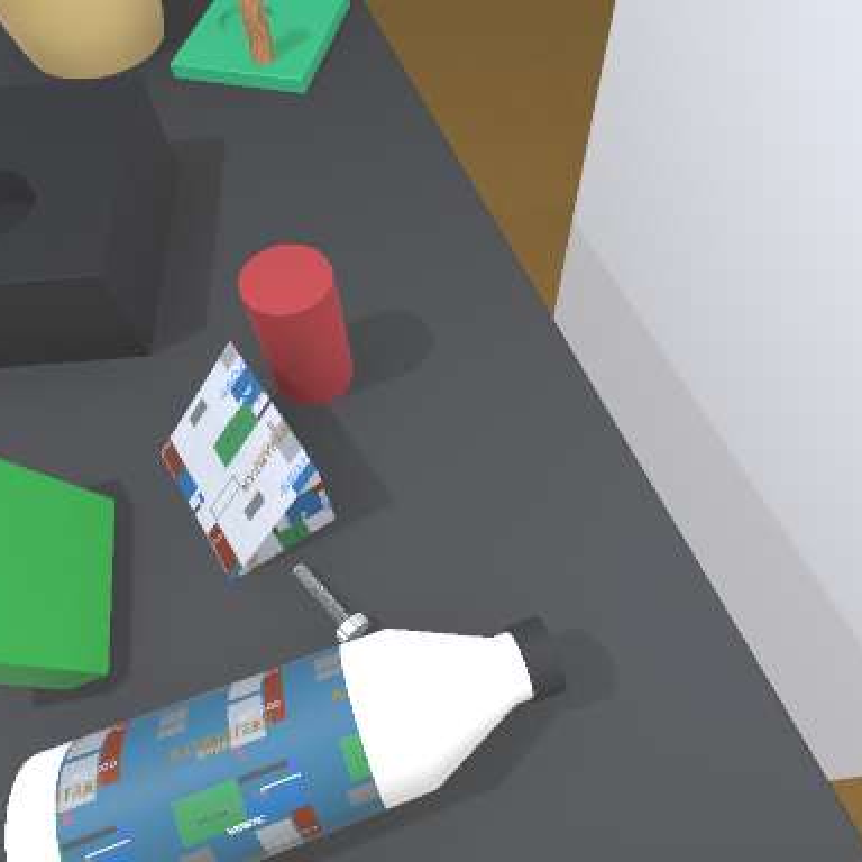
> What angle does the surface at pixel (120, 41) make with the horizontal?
80 deg.
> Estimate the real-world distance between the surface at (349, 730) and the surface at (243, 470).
13.3 cm.
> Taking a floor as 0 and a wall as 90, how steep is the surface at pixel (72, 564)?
64 deg.
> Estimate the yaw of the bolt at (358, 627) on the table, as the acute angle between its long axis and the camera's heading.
41 deg.
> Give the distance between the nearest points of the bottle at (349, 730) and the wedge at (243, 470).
5.9 cm.
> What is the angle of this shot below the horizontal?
60 deg.
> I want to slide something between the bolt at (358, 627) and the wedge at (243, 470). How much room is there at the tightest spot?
1.4 cm.
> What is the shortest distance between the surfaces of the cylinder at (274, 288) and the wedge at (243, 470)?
1.2 cm.
